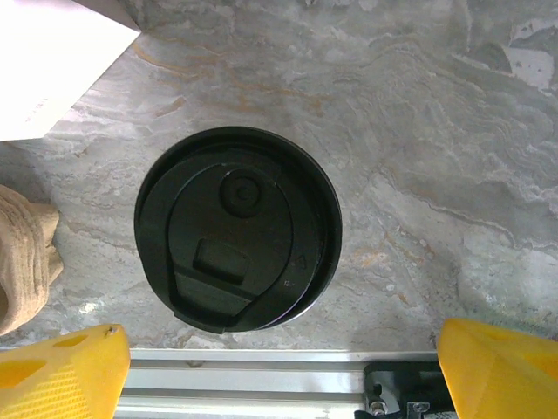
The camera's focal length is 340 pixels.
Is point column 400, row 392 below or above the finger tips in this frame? below
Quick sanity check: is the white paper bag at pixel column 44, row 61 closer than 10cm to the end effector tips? no
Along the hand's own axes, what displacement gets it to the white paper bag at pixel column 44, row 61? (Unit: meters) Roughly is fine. 0.13 to the left, 0.07 up and 0.14 forward
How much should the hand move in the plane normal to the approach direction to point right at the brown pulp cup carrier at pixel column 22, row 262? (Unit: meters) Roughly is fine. 0.17 to the left and 0.05 down
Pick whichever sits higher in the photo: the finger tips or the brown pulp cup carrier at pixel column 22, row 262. the brown pulp cup carrier at pixel column 22, row 262
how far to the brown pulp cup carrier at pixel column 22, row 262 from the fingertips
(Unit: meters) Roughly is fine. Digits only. 0.21
